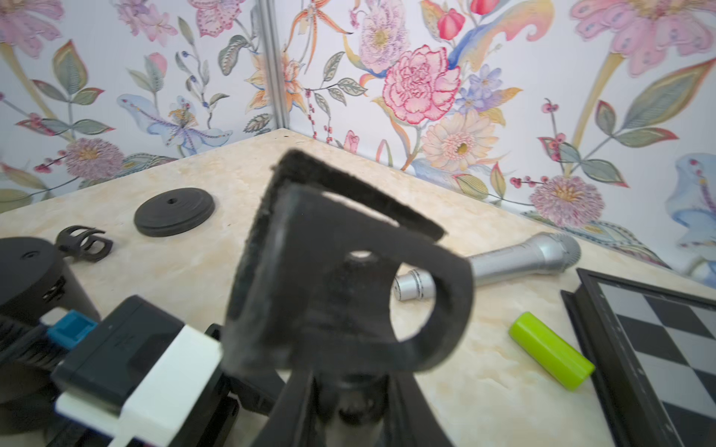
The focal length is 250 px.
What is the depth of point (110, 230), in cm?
37.9
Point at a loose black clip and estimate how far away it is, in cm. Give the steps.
Pixel: (84, 244)
Endpoints: (81, 260), (87, 227)
Size in the image = sqrt((87 - 81)^2 + (260 - 227)^2) = 34 px
Real size: about 4.3 cm
Distance = focal length * real size / size in the image = 250 * 4.3 / 34 = 31.6 cm
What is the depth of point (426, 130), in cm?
50.9
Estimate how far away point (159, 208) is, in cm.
39.4
